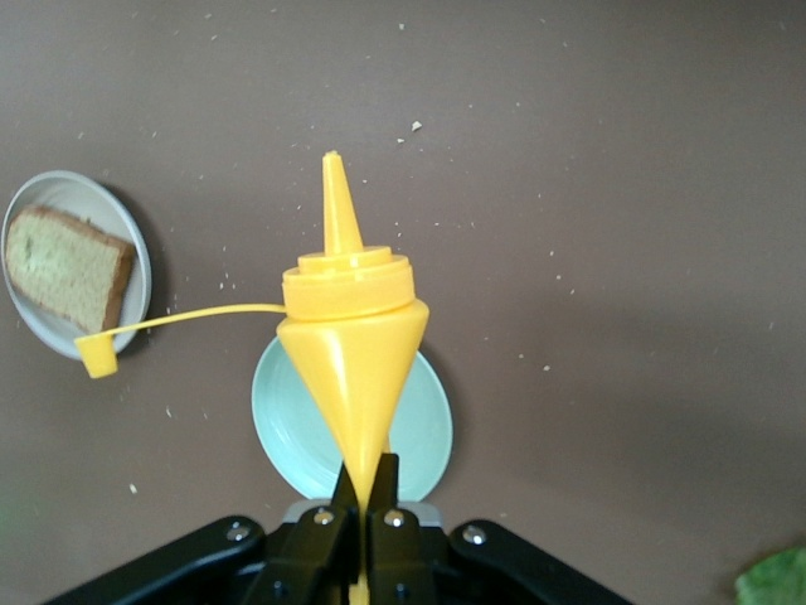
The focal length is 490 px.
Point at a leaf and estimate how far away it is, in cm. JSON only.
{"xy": [773, 580], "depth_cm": 38.2}
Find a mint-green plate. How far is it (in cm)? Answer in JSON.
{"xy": [297, 441], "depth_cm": 49.0}
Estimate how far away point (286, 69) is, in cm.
42.4
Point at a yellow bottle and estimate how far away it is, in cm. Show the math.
Location: (350, 330)
Endpoints: (286, 311), (415, 353)
Span in the image = sqrt((415 - 286)**2 + (353 - 311)**2) = 136 px
True span ~ 4.0 cm
Depth = focal length * true span / span in the image = 490 * 4.0 / 136 = 14.4 cm
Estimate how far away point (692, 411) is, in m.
0.380
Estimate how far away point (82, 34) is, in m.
0.479
